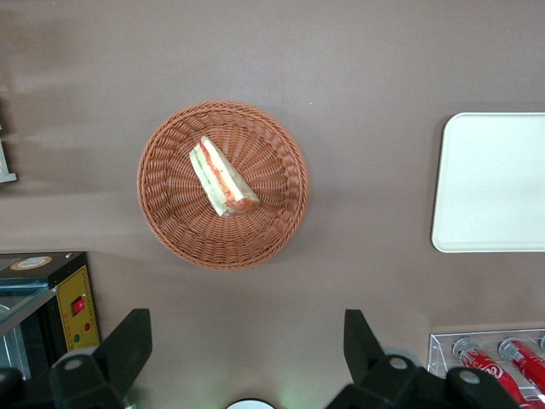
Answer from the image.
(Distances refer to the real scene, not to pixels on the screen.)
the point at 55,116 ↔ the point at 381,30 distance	58.6 centimetres
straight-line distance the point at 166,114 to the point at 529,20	64.0 centimetres
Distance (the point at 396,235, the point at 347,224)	10.0 centimetres
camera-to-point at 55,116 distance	58.1 centimetres
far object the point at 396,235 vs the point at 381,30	The point at 396,235
